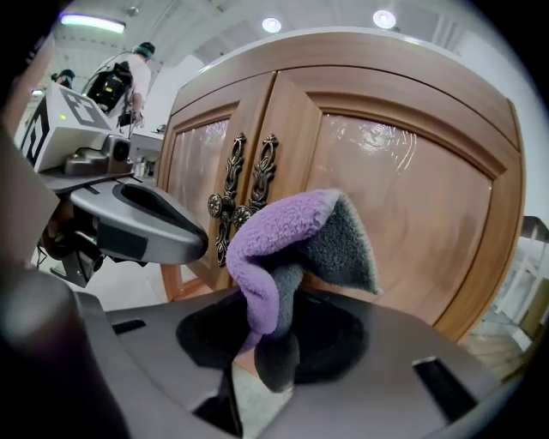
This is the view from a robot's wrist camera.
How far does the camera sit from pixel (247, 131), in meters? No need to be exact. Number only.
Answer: 0.11
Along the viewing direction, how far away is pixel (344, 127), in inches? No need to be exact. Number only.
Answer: 3
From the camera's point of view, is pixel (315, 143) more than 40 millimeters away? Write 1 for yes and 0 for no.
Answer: 1
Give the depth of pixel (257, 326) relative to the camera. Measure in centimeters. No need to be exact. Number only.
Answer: 7
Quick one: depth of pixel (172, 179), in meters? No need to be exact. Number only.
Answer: 0.20
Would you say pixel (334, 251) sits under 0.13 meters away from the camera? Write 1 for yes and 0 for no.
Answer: 1
